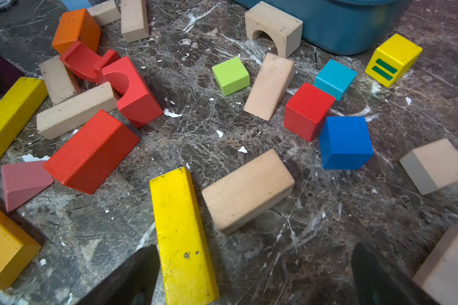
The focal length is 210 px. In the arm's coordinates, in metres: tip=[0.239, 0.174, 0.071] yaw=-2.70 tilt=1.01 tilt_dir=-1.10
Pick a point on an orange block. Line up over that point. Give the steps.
Orange block: at (78, 27)
Where the gripper would land: (257, 264)
Gap right in the image ≈ -0.207 m
Gap up in the image ≈ 0.224 m
Image right, in the arm's axes = (cos(yaw), sin(yaw)) = (cos(-2.70), sin(-2.70)) = (-0.904, -0.427)
Image up, in the arm's axes = (-sin(yaw), cos(yaw)) = (0.427, -0.904)
Move = gap right × image right + gap up × image up = -0.207 × (-0.904, -0.427) + 0.224 × (0.427, -0.904) = (0.283, -0.114) m
New position = tip + move = (0.239, 0.174) + (0.283, -0.114) = (0.522, 0.060) m
Distance to move = √(0.283² + (-0.114)²) = 0.305 m
Lined up before the move (within 0.02 m)? 0.305 ≥ 0.02, so no
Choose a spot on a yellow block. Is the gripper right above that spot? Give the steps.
Yellow block: at (186, 262)
Where the gripper would land: (257, 264)
Gap right in the image ≈ -0.047 m
Gap up in the image ≈ 0.000 m
Image right, in the arm's axes = (cos(yaw), sin(yaw)) = (cos(-2.70), sin(-2.70)) = (-0.904, -0.427)
Image up, in the arm's axes = (-sin(yaw), cos(yaw)) = (0.427, -0.904)
Move = gap right × image right + gap up × image up = -0.047 × (-0.904, -0.427) + 0.000 × (0.427, -0.904) = (0.042, 0.020) m
New position = tip + move = (0.239, 0.174) + (0.042, 0.020) = (0.281, 0.194) m
Distance to move = √(0.042² + 0.020²) = 0.047 m
Lined up (within 0.02 m)? 0.047 ≥ 0.02, so no
